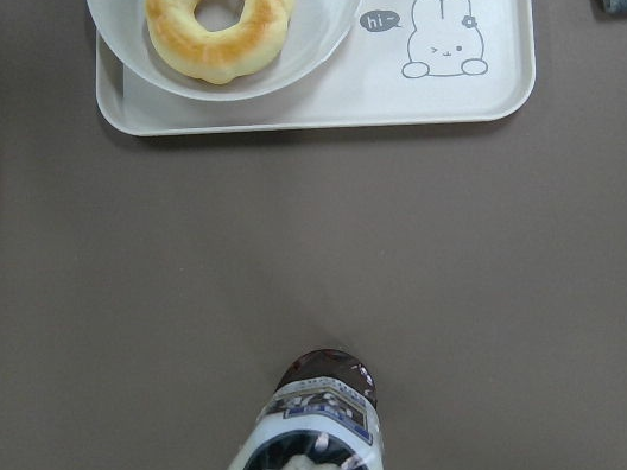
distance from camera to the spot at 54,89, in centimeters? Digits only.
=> 40.7
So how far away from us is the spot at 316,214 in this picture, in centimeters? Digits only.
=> 38.5
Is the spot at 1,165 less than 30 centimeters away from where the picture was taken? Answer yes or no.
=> No
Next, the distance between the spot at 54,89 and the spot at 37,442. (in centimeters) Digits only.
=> 25.3
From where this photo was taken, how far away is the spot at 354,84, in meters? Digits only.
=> 0.388
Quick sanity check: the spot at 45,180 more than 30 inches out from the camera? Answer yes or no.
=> No
